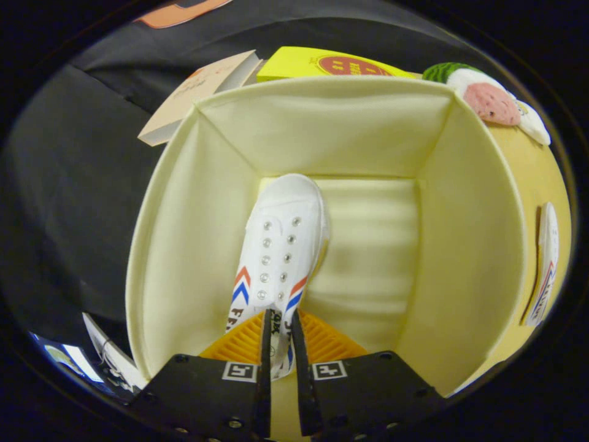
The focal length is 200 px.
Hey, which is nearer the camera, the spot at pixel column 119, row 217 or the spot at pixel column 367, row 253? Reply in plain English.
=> The closer one is the spot at pixel column 367, row 253.
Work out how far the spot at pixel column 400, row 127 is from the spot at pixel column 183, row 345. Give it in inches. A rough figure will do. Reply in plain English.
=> Around 10 inches.
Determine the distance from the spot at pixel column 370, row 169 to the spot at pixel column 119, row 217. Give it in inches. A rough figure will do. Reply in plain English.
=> 27 inches
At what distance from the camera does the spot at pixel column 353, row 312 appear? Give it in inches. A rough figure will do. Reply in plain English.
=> Somewhere near 7 inches.
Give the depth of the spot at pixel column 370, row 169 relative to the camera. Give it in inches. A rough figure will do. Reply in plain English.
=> Looks like 7 inches.
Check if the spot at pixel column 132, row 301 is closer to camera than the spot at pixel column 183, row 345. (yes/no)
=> Yes.
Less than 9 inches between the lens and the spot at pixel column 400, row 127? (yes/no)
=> Yes.
